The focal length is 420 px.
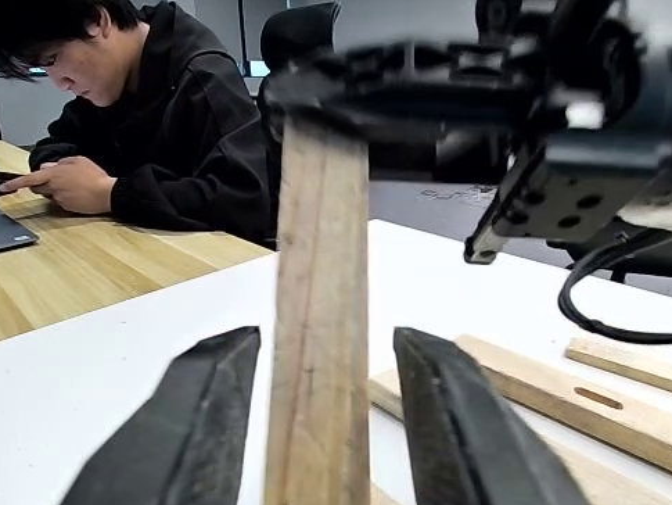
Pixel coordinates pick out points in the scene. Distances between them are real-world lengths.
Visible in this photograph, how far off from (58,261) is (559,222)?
62.5cm

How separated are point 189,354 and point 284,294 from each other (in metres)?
0.044

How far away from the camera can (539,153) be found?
0.142 m

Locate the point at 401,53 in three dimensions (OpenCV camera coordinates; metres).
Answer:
(0.022, -0.069, 0.156)

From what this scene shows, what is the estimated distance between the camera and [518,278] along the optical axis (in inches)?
20.56

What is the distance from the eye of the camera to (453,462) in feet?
0.196

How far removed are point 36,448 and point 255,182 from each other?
556mm

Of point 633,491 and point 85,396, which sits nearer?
point 633,491

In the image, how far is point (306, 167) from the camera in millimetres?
136

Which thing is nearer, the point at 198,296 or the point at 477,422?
the point at 477,422

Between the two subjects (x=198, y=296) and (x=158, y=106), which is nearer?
(x=198, y=296)

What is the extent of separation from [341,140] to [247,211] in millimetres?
625

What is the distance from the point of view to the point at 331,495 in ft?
0.314

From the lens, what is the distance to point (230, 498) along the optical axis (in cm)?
7.0

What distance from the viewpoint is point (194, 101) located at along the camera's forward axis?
0.766 meters

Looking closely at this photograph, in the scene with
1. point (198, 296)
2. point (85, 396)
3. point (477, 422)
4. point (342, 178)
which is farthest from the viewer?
point (198, 296)

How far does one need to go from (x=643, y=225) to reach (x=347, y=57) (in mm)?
143

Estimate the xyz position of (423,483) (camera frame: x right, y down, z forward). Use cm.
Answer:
(1.5, 4.1, 7.1)

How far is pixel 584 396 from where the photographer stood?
0.309 metres

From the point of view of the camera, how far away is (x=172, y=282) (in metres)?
0.521

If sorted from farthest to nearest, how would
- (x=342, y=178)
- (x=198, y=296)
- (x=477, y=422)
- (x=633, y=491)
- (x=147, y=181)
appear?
(x=147, y=181) → (x=198, y=296) → (x=633, y=491) → (x=342, y=178) → (x=477, y=422)

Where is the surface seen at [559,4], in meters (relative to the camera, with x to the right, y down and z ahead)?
(0.071, -0.079, 0.147)

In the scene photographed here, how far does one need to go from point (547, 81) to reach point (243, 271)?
417 millimetres
